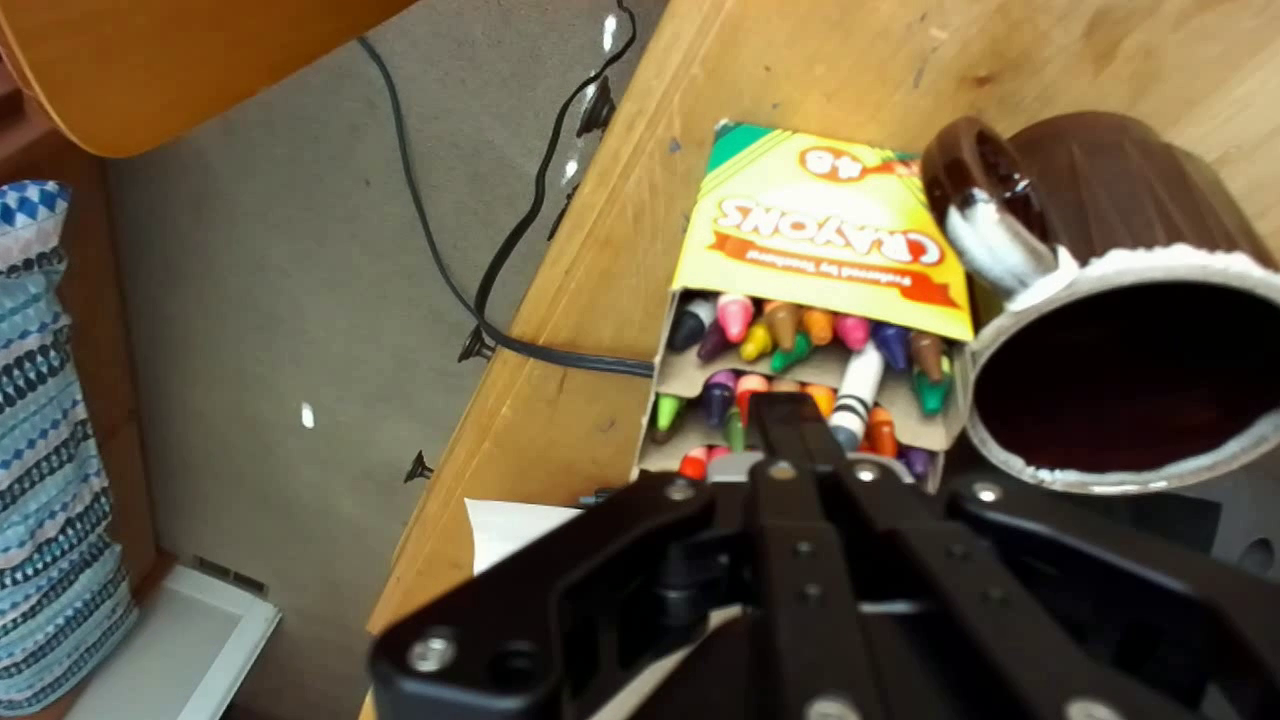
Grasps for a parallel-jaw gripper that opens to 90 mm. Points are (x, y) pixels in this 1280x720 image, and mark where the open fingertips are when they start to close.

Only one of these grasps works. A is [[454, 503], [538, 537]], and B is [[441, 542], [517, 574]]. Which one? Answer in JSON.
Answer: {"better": "A", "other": "misses"}

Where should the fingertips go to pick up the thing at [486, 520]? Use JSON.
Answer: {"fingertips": [[443, 479], [570, 528]]}

